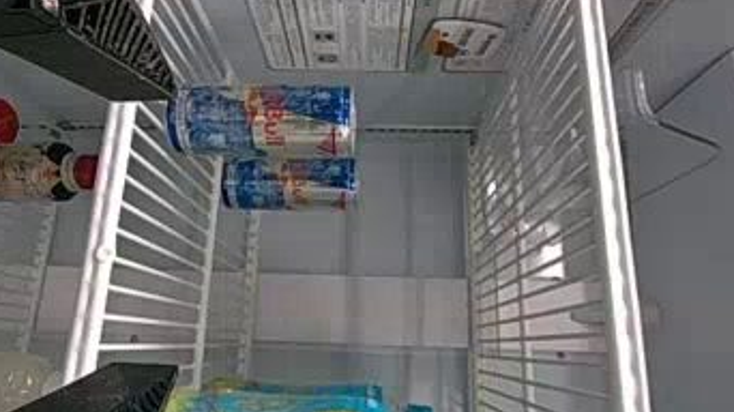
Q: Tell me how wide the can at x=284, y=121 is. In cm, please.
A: A grasp on the can at x=284, y=121 requires a jaw opening of about 4.7 cm.
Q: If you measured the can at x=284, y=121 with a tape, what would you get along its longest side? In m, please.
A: In real life, the can at x=284, y=121 is about 0.129 m long.
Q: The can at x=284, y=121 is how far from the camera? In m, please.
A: The z-distance from the camera to the can at x=284, y=121 is 0.319 m.
